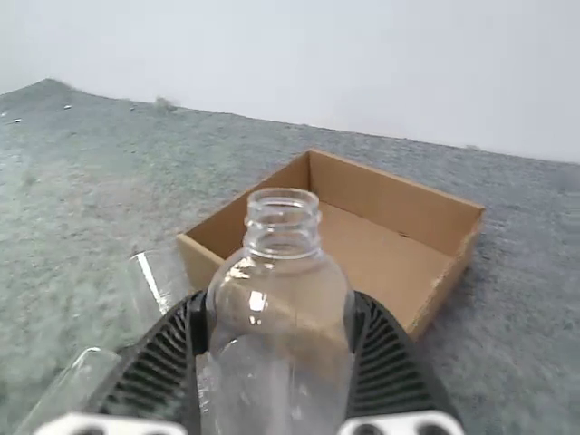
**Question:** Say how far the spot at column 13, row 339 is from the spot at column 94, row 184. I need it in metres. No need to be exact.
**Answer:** As the crow flies, the spot at column 13, row 339 to the spot at column 94, row 184 is 0.22 metres.

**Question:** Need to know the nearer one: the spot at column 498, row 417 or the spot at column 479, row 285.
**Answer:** Looking at the spot at column 498, row 417 and the spot at column 479, row 285, what sits nearer the lens is the spot at column 498, row 417.

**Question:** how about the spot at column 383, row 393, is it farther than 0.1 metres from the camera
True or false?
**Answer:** false

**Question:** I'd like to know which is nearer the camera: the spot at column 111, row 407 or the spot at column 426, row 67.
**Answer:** Between the spot at column 111, row 407 and the spot at column 426, row 67, the one more in the foreground is the spot at column 111, row 407.

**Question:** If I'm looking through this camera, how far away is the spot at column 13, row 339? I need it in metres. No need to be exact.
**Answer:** In camera coordinates, the spot at column 13, row 339 has a depth of 0.28 metres.

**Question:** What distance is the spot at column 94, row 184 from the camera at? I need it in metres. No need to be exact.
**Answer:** The camera is separated from the spot at column 94, row 184 by 0.46 metres.

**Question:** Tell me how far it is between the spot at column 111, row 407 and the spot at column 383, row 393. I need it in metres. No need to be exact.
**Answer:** The distance separating the spot at column 111, row 407 and the spot at column 383, row 393 is roughly 0.05 metres.

